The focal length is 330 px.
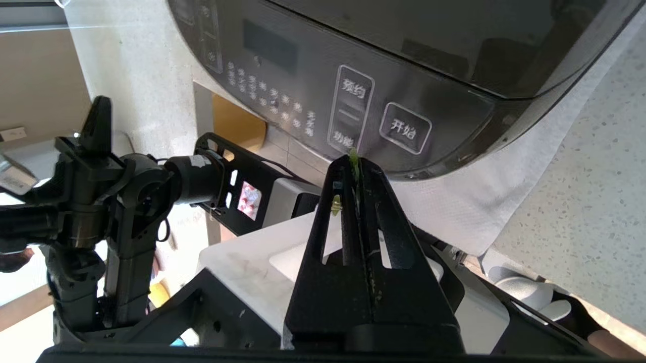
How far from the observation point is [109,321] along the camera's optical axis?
56.6 cm

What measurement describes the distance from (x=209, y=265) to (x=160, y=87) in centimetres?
58.5

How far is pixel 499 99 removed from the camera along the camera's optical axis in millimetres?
113

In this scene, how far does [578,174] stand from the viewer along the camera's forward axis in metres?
0.28

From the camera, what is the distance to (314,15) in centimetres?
14.3

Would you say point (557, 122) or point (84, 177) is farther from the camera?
point (84, 177)

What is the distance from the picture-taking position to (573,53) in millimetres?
101

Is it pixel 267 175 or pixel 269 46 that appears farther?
pixel 267 175

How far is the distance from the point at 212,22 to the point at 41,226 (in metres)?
0.41

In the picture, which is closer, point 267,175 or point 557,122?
point 557,122

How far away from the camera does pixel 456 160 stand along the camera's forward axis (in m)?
0.14

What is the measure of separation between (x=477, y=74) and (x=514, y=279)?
1.00m

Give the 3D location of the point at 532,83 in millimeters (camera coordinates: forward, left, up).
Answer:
(107, -69, 33)

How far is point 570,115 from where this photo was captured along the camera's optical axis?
26.2 centimetres

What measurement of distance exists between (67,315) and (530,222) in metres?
0.65

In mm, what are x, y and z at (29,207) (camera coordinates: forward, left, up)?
(407, 374, -31)

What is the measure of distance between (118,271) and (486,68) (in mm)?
610

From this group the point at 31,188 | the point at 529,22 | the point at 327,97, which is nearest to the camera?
the point at 529,22

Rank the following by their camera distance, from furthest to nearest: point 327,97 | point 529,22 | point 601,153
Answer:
point 601,153, point 327,97, point 529,22

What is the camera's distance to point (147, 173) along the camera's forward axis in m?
0.48

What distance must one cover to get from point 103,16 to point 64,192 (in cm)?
56.9

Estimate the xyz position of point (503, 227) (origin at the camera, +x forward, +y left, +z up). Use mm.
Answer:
(339, -187, -46)

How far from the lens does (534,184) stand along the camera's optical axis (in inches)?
11.74
